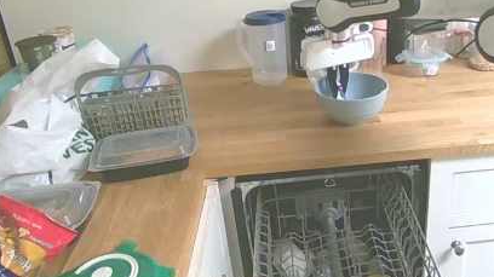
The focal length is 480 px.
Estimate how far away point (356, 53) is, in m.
1.24
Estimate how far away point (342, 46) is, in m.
1.21
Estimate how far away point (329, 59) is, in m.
1.21
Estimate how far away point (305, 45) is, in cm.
117.8
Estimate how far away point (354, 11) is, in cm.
98.8
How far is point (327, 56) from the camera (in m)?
1.20
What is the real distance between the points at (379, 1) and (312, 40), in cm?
27.3
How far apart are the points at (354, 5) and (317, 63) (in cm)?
25.0
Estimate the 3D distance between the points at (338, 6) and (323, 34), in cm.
18.3
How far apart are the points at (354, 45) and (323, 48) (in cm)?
8.7
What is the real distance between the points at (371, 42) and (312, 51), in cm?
16.5
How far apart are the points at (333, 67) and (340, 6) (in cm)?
25.5
